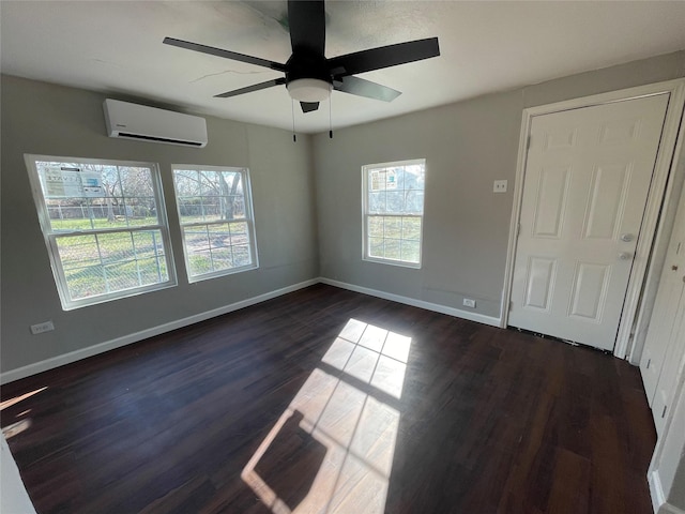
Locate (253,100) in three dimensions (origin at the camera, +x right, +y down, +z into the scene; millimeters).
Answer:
(-861, -1511, 2648)

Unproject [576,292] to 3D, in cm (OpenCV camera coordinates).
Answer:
(214, 33, 252)

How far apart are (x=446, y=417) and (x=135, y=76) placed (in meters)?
3.37

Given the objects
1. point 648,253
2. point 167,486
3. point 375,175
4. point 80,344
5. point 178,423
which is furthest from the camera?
point 375,175

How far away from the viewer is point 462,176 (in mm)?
2963

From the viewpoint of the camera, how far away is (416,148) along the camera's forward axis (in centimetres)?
323

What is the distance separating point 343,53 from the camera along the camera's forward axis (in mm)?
1861

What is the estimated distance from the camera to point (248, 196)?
3.66 metres

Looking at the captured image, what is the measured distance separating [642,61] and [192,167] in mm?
4077

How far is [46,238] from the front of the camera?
232cm

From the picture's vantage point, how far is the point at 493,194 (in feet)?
9.19

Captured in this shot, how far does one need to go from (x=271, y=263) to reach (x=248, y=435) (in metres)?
2.54

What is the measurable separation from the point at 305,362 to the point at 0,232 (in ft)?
8.51

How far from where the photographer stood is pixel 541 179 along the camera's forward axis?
2.54 meters

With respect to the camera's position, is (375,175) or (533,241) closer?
(533,241)

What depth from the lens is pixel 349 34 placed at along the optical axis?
5.42 ft

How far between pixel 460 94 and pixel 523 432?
281 centimetres

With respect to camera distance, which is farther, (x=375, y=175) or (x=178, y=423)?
(x=375, y=175)

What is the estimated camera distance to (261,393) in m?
2.07

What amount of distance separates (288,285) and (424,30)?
3.47m

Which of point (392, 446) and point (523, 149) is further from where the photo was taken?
point (523, 149)

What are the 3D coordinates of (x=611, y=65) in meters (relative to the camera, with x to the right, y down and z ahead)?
(2.07, -1.47, 2.11)

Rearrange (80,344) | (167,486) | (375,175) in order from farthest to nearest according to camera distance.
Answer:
(375,175) > (80,344) > (167,486)
